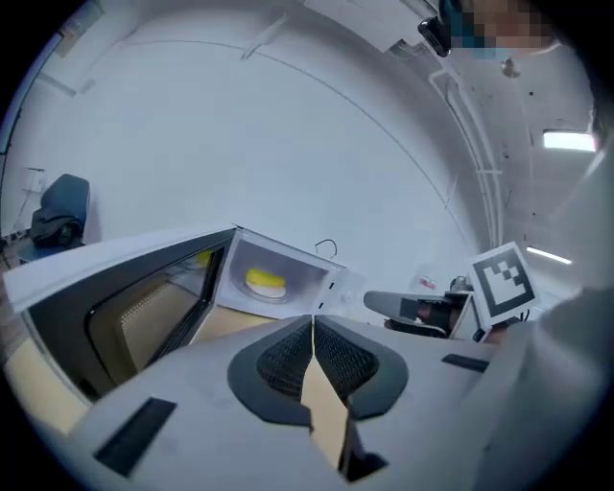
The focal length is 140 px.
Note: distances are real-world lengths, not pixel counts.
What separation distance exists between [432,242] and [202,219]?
7.294 feet

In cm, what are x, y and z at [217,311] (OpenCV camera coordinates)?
(-24.7, 17.8, 33.2)

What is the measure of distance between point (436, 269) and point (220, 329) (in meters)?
1.89

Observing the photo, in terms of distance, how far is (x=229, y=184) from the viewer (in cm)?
71.4

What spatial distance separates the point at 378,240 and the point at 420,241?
0.67 metres

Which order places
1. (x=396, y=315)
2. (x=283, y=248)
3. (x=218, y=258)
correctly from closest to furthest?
(x=396, y=315) → (x=218, y=258) → (x=283, y=248)

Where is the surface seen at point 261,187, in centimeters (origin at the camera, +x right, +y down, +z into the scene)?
(-27.3, -33.0, 77.6)

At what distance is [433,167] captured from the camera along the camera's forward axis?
47.13 inches

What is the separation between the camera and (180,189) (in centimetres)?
62.1

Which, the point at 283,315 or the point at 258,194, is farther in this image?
the point at 258,194

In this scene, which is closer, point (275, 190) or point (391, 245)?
point (275, 190)

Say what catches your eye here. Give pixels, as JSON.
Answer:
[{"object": "corn", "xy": [265, 280]}]

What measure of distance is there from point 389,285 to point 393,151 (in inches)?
49.36

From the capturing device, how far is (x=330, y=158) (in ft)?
2.82

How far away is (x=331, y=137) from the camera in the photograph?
0.83 metres

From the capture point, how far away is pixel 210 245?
0.19m

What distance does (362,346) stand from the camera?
0.201ft

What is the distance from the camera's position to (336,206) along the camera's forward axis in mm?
953
